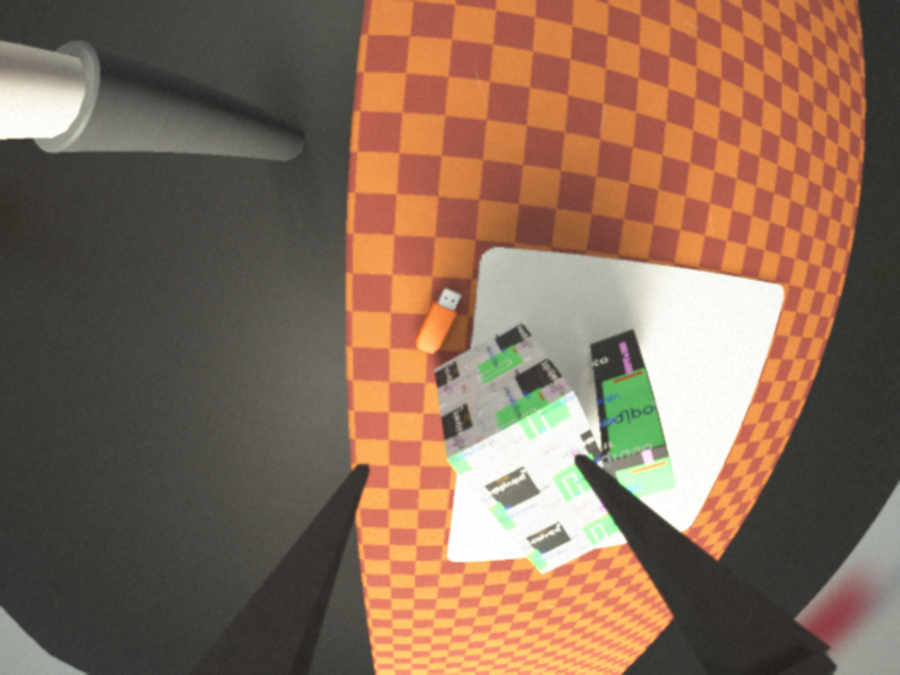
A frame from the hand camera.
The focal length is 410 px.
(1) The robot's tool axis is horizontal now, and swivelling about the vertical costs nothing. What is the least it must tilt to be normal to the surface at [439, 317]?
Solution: 89°.
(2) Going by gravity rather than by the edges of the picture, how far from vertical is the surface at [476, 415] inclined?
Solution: 0°.
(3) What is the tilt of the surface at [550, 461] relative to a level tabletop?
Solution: 0°.
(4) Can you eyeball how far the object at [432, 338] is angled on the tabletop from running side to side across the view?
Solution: 64°.
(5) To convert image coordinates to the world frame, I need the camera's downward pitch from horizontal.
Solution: 67°.
